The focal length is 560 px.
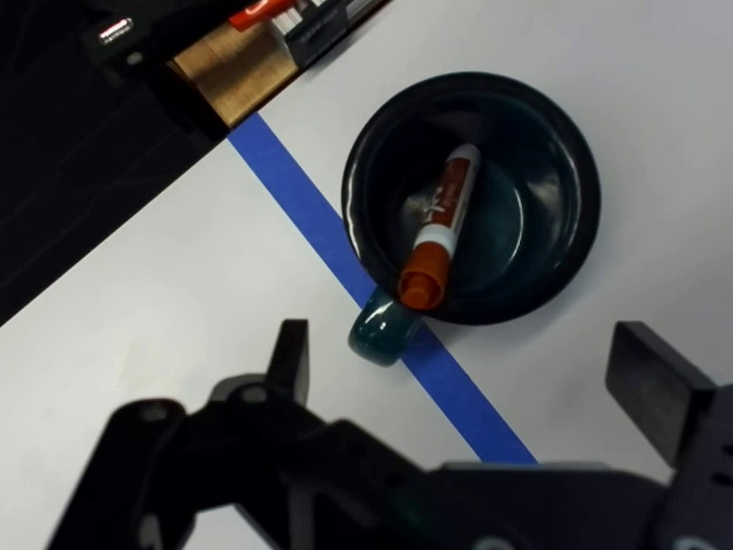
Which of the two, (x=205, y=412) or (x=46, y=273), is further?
(x=46, y=273)

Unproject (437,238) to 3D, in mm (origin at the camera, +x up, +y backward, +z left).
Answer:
(15, -227, -28)

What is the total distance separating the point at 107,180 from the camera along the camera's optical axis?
1.108m

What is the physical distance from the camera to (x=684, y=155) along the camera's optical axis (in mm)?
312

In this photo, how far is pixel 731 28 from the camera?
313 millimetres

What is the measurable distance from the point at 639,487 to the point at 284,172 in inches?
10.45

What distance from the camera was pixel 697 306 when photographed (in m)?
0.309

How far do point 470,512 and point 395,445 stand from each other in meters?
0.248

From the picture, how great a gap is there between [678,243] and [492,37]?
0.153 meters

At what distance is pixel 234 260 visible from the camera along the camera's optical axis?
1.060 feet

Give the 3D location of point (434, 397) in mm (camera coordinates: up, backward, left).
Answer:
(-69, -314, -38)

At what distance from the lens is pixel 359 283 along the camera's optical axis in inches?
12.55

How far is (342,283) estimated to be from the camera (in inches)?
12.56

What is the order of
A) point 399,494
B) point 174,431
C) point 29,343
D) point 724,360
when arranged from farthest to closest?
point 29,343, point 724,360, point 174,431, point 399,494

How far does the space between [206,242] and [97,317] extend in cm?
7.9

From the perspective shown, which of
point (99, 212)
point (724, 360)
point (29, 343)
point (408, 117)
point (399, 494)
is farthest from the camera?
point (99, 212)

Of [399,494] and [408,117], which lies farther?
[408,117]

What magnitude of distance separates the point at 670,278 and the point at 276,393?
268 millimetres

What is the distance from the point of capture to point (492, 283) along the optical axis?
11.35 inches

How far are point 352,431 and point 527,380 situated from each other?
0.775 feet

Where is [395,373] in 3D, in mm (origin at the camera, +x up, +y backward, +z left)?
(-56, -316, -16)

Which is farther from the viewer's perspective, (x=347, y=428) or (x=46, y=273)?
(x=46, y=273)

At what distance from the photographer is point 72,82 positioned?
1.118m
